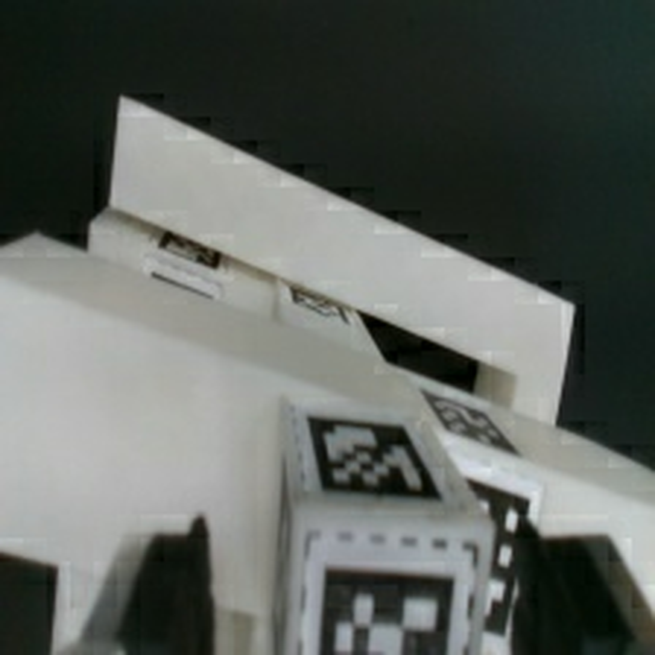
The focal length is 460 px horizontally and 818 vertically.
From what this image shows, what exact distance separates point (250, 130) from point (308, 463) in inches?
4.98

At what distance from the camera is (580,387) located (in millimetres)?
216

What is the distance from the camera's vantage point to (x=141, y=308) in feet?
0.30

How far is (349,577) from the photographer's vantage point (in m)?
0.06

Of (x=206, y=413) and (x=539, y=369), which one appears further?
(x=539, y=369)

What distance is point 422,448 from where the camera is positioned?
0.08 metres

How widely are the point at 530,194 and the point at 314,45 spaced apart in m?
0.10

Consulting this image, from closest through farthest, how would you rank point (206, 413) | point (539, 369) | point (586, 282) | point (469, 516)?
1. point (469, 516)
2. point (206, 413)
3. point (539, 369)
4. point (586, 282)

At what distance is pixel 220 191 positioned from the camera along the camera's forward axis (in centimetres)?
15.1

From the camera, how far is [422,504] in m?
0.07

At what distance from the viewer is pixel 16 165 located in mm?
170

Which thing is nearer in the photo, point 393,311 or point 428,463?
point 428,463

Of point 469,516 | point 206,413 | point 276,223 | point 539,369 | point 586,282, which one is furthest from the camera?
point 586,282

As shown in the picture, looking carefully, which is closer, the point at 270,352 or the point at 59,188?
the point at 270,352

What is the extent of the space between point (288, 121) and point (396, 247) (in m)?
0.05

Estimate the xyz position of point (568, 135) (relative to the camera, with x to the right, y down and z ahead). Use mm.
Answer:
(103, -46, 202)

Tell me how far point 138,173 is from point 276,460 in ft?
0.28

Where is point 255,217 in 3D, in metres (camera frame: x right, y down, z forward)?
(-0.025, -0.020, 0.154)

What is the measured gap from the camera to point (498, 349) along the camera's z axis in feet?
0.57

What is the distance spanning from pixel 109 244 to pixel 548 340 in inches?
6.17

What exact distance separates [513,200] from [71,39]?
0.18m

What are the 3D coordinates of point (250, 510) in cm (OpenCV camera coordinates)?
(-1.6, 2.1, 9.2)

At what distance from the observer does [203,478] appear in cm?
9.0
